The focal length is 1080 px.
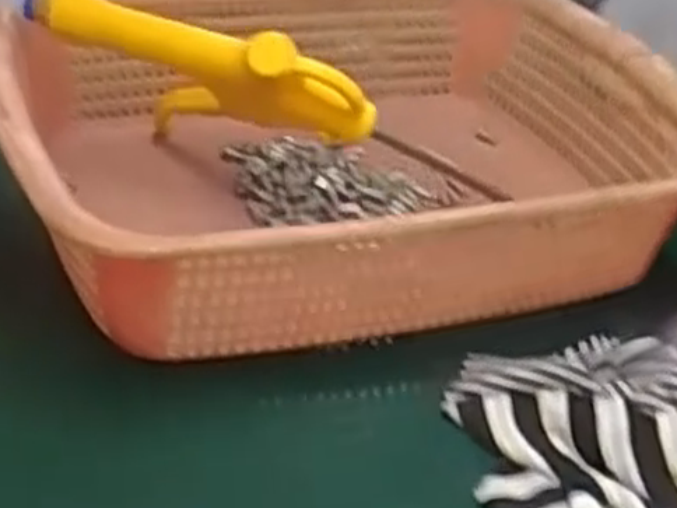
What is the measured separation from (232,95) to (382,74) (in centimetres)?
14.6

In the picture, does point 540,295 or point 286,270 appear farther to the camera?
point 540,295

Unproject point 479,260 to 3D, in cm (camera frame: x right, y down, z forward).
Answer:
(5.2, 0.3, 40.3)

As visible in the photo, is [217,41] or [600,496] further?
[217,41]

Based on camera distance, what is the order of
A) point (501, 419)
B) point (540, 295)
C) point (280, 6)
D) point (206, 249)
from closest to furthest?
point (206, 249) < point (501, 419) < point (540, 295) < point (280, 6)

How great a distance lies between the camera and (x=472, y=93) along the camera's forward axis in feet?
1.945

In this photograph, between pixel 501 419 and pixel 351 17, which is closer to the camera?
pixel 501 419

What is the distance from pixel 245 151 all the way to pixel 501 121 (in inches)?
5.82

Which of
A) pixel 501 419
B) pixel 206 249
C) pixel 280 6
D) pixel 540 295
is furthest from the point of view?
pixel 280 6

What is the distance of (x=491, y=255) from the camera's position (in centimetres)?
40.4

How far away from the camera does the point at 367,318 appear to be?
402mm

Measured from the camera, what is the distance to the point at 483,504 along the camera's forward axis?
365mm

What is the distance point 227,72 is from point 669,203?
7.15 inches

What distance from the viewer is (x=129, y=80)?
1.723 feet

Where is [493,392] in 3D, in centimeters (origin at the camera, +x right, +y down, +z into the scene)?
(5.7, 5.2, 40.3)

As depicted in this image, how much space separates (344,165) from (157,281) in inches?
7.67

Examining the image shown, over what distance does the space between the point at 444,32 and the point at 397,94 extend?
41 mm

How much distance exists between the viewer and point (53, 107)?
20.86 inches

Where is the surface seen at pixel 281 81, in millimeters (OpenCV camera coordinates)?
(-22, -68, 425)

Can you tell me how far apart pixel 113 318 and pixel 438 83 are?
27.6 cm

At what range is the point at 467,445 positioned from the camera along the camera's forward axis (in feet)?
1.292

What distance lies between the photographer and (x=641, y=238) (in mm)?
430

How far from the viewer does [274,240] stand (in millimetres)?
353
